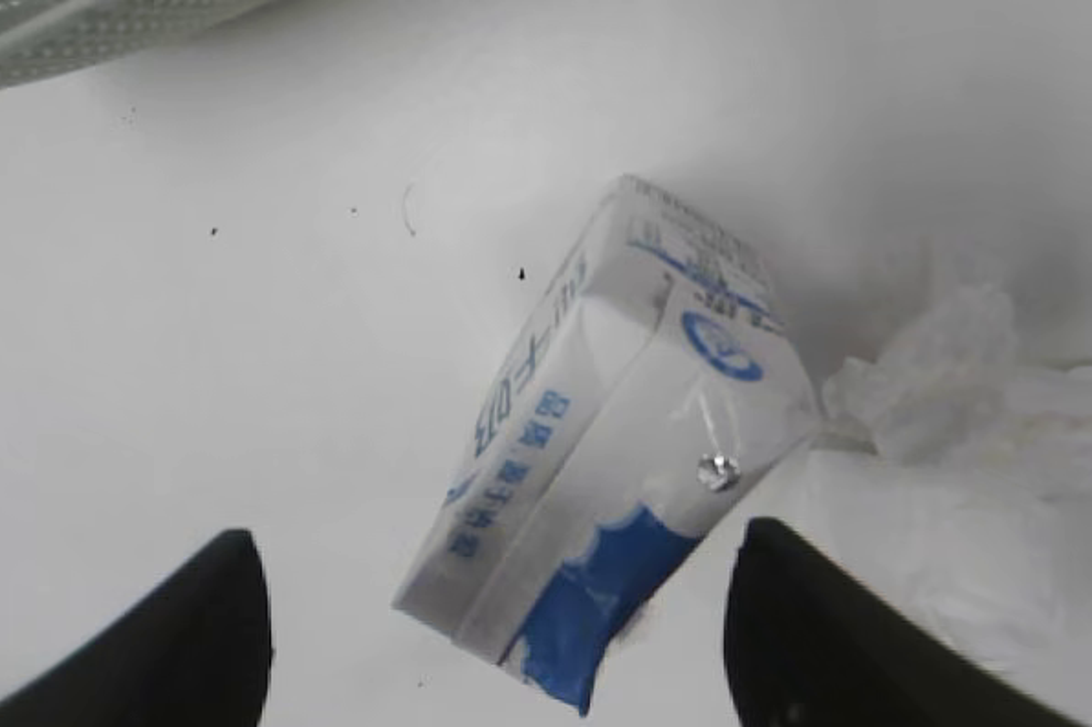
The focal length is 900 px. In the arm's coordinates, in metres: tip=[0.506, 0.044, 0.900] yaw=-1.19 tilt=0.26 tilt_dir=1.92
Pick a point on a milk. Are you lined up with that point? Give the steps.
Milk: at (618, 440)
Spot straight below the gripper: (527, 529)
Error right in the image ≈ 0.013 m
Error up in the image ≈ 0.016 m
Image right, in the arm's axes = (cos(yaw), sin(yaw)) = (cos(-1.19), sin(-1.19)) = (0.372, -0.928)
Image up, in the arm's axes = (-sin(yaw), cos(yaw)) = (0.928, 0.372)
Move = error right * image right + error up * image up = 0.013 * (0.372, -0.928) + 0.016 * (0.928, 0.372) = (0.020, -0.006) m
New position = tip + move = (0.506, 0.044) + (0.020, -0.006) = (0.526, 0.038) m
Distance to move = sqrt(0.020^2 + (-0.006)^2) = 0.021 m
Lined up (within 0.02 m)? 0.021 >= 0.02, so no
